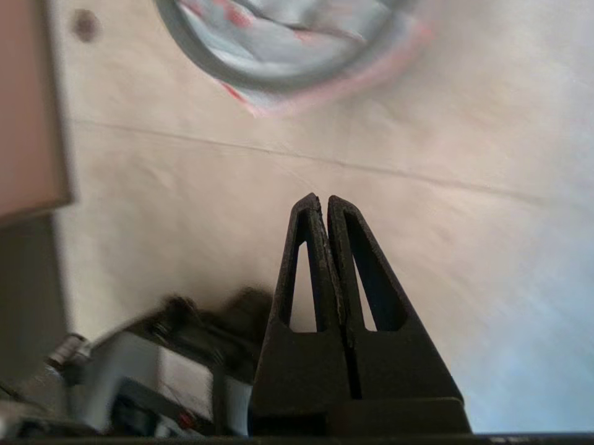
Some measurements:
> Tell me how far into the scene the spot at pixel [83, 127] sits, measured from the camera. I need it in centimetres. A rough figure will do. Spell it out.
Eighty-five centimetres
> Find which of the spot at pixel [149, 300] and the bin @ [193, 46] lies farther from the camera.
The spot at pixel [149, 300]
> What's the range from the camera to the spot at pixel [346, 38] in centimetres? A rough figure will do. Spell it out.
Thirty-six centimetres
